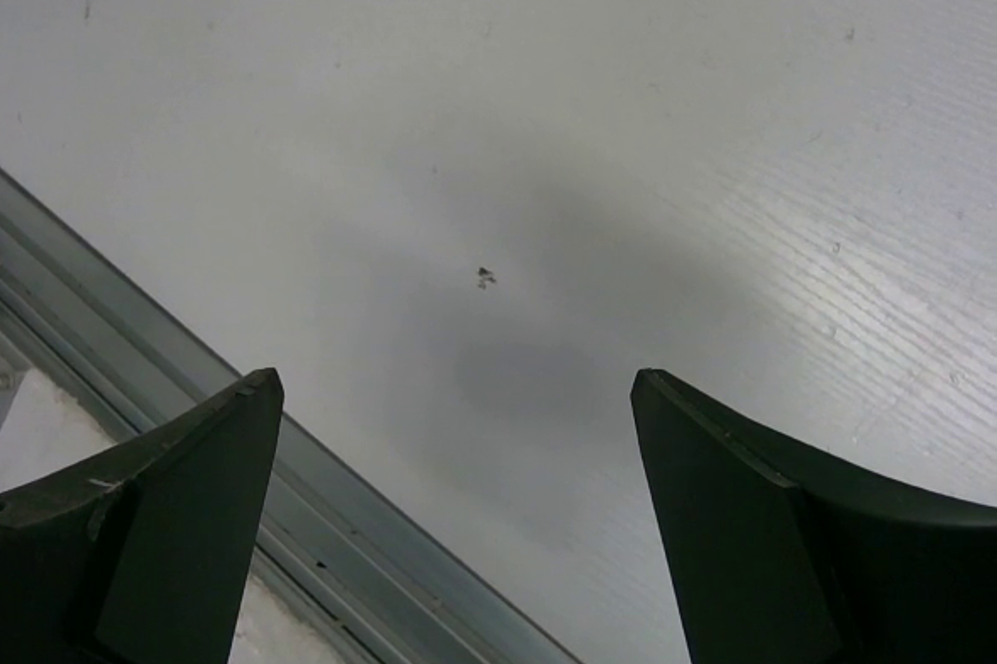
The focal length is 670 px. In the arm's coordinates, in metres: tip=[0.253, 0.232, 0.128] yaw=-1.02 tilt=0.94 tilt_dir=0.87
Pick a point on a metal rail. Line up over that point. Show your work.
Metal rail: at (100, 302)
Going straight down, the gripper lands at: (590, 347)
Gap right in the picture ≈ -0.302 m
Gap up in the picture ≈ 0.021 m
Picture right, in the arm's axes = (cos(yaw), sin(yaw)) = (cos(-1.02), sin(-1.02)) = (0.523, -0.852)
Picture up, in the arm's axes = (-sin(yaw), cos(yaw)) = (0.852, 0.523)
Move = gap right · picture right + gap up · picture up = -0.302 · (0.523, -0.852) + 0.021 · (0.852, 0.523) = (-0.140, 0.268) m
Goal = tip + move = (0.253, 0.232) + (-0.140, 0.268) = (0.113, 0.500) m
Distance to move = √((-0.140)² + 0.268²) = 0.302 m
Lined up already (within 0.02 m)? 0.302 ≥ 0.02, so no
